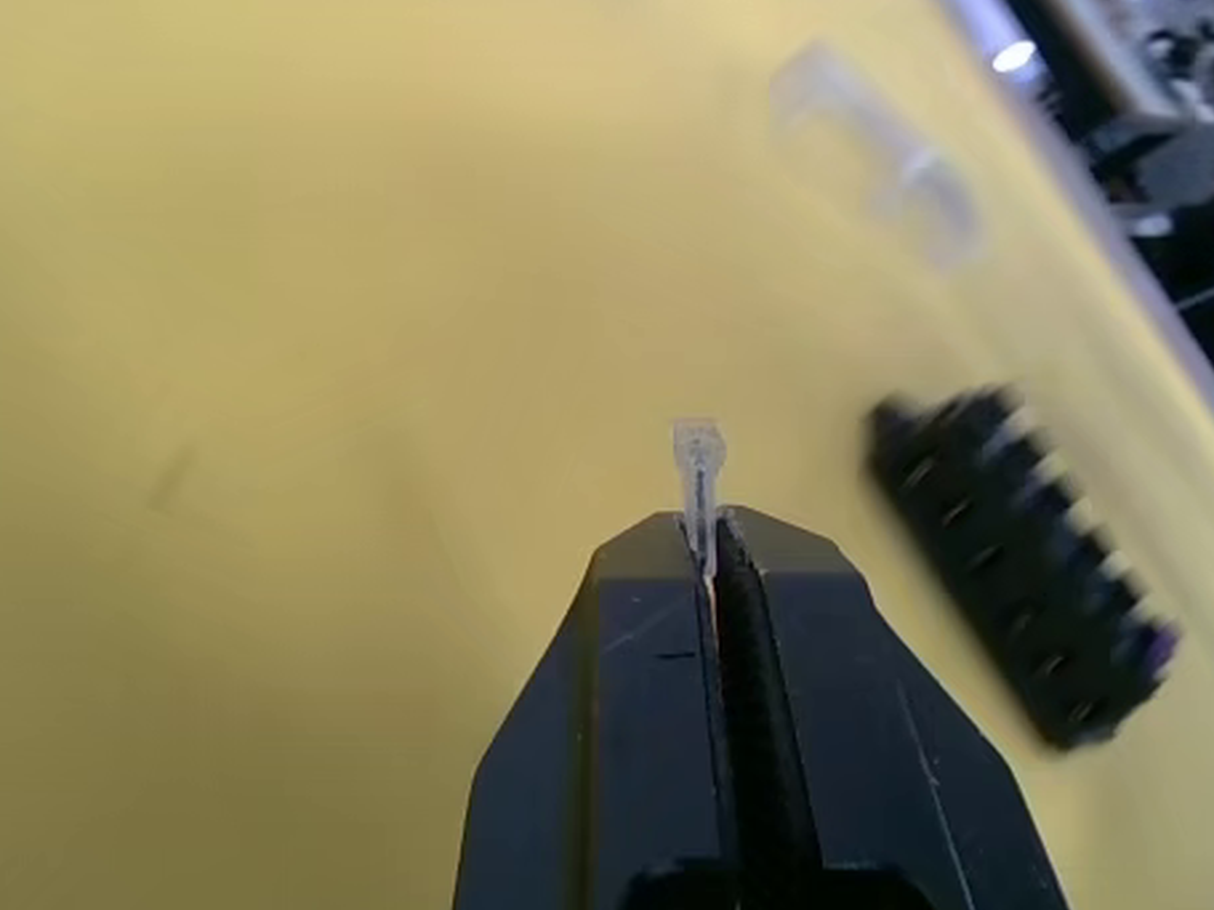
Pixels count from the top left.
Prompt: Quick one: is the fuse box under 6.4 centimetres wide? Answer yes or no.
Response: yes

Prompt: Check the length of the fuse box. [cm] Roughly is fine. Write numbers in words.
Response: nine centimetres

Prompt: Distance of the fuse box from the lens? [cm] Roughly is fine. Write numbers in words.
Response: twenty-seven centimetres

